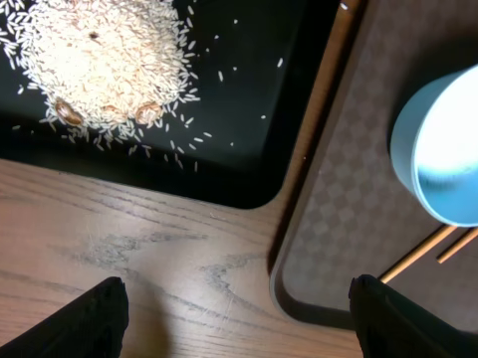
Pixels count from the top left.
> How far past the fingertips, in the pointing direction, is the brown tray @ (360, 223)?
[a] 15.1 inches [b] 6.6 inches [c] 10.0 inches
[b] 6.6 inches
> After a 10 inches push forward along its pointing axis, is the end effector still shy of the small light-blue bowl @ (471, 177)?
[a] No [b] Yes
[a] No
> Tell me whether the jaws would still fall short of the black tray @ (281, 29) once pushed 15 inches along their axis.
[a] Yes [b] No
[b] No
